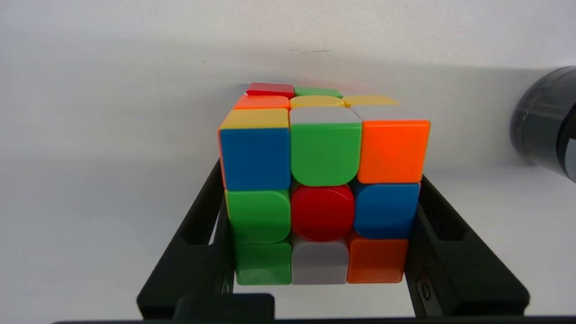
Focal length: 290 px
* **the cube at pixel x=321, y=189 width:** 20 mm
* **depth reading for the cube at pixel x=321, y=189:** 88 mm
